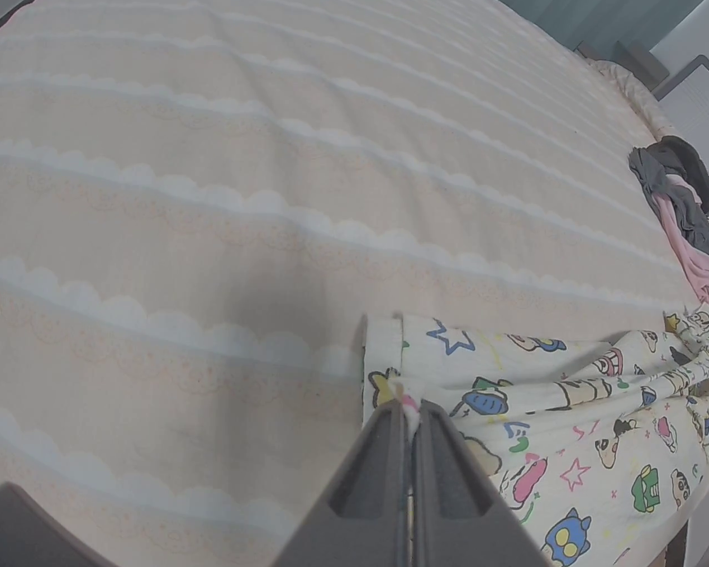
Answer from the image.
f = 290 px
In the real scene, the spot at <518, 271> and the spot at <434, 313> are separated by 89 mm, point to point.
Of the pair the spot at <292, 82> and the spot at <192, 201>, the one farther out is the spot at <292, 82>.
The camera's distance to the spot at <258, 190> comes out to 169 mm.
The spot at <386, 341> is at a depth of 148 mm.
The z-distance from the camera to the spot at <434, 313> is 171 mm.
The direct distance between the spot at <258, 190> and the spot at <192, 201> works out to 39 mm.
